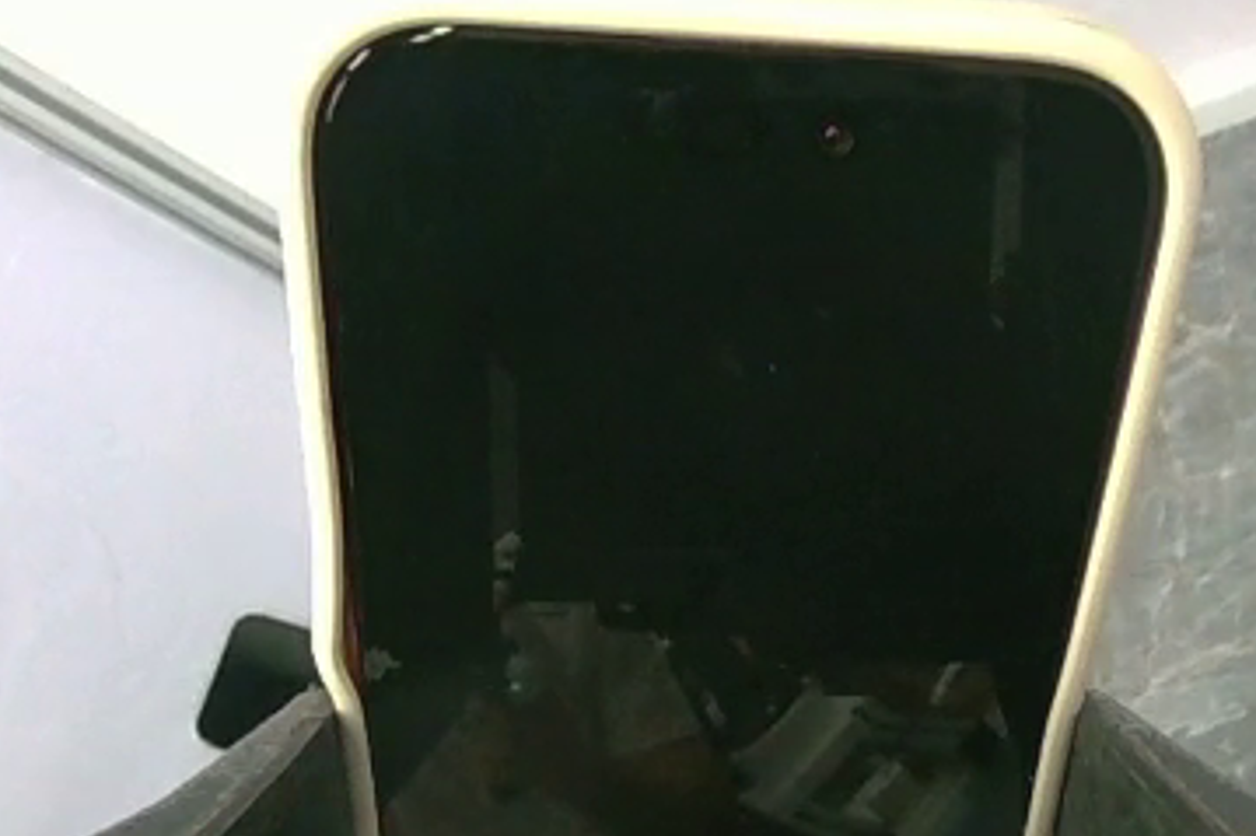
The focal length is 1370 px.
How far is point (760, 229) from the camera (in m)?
0.114
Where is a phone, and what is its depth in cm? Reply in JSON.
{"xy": [732, 320], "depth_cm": 11.8}
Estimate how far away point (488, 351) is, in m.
0.119
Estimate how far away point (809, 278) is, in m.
0.116
